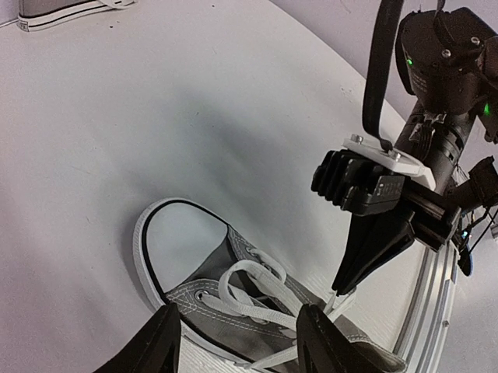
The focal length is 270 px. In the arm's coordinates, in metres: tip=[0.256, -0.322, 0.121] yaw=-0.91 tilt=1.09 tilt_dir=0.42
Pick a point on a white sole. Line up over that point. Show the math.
White sole: at (152, 295)
Where the gripper would land: (191, 323)
Gap right in the picture ≈ -0.028 m
Gap up in the picture ≈ 0.018 m
Picture right, in the arm's axes = (cos(yaw), sin(yaw)) = (cos(-0.91), sin(-0.91)) = (0.614, -0.790)
Picture up, in the arm's axes = (-sin(yaw), cos(yaw)) = (0.790, 0.614)
Move = gap right · picture right + gap up · picture up = -0.028 · (0.614, -0.790) + 0.018 · (0.790, 0.614) = (-0.003, 0.033) m
Goal = tip + move = (0.256, -0.322) + (-0.003, 0.033) = (0.253, -0.289) m
Length of the move = √((-0.003)² + 0.033²) = 0.033 m
Lined up before moving (within 0.02 m)? 0.033 ≥ 0.02, so no
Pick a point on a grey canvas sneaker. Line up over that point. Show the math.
Grey canvas sneaker: at (239, 302)
Where the gripper would land: (191, 323)
Gap right in the picture ≈ 0.027 m
Gap up in the picture ≈ 0.016 m
Picture right, in the arm's axes = (cos(yaw), sin(yaw)) = (cos(-0.91), sin(-0.91)) = (0.614, -0.790)
Picture up, in the arm's axes = (-sin(yaw), cos(yaw)) = (0.790, 0.614)
Move = gap right · picture right + gap up · picture up = 0.027 · (0.614, -0.790) + 0.016 · (0.790, 0.614) = (0.029, -0.012) m
Goal = tip + move = (0.256, -0.322) + (0.029, -0.012) = (0.285, -0.334) m
Length of the move = √(0.029² + (-0.012)²) = 0.031 m
Lined up before moving (within 0.02 m)? 0.031 ≥ 0.02, so no
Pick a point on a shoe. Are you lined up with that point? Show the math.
Shoe: at (39, 15)
Where the gripper would land: (191, 323)
Gap right in the picture ≈ -0.282 m
Gap up in the picture ≈ 0.332 m
Picture right, in the arm's axes = (cos(yaw), sin(yaw)) = (cos(-0.91), sin(-0.91)) = (0.614, -0.790)
Picture up, in the arm's axes = (-sin(yaw), cos(yaw)) = (0.790, 0.614)
Move = gap right · picture right + gap up · picture up = -0.282 · (0.614, -0.790) + 0.332 · (0.790, 0.614) = (0.089, 0.427) m
Goal = tip + move = (0.256, -0.322) + (0.089, 0.427) = (0.345, 0.105) m
Length of the move = √(0.089² + 0.427²) = 0.436 m
Lined up (within 0.02 m)? 0.436 ≥ 0.02, so no
